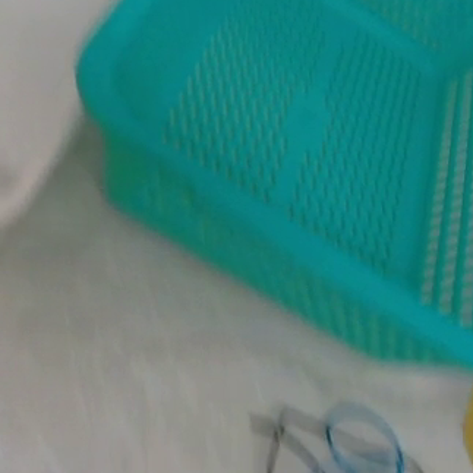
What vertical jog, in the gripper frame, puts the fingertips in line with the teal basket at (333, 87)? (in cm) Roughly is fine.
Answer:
Move 4 cm down.
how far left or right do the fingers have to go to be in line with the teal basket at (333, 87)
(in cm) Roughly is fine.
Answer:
It comes to 12 cm right.
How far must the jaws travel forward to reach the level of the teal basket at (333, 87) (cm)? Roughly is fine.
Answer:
34 cm or so.
